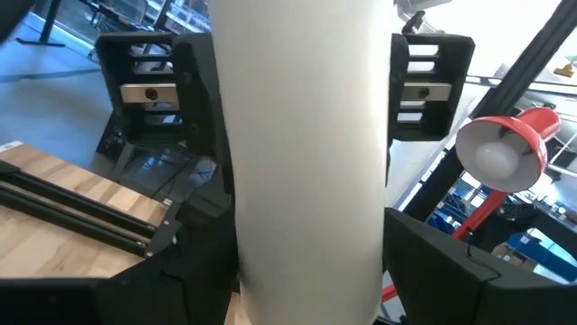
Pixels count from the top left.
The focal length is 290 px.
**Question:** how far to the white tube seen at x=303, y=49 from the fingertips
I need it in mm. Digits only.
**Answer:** 64

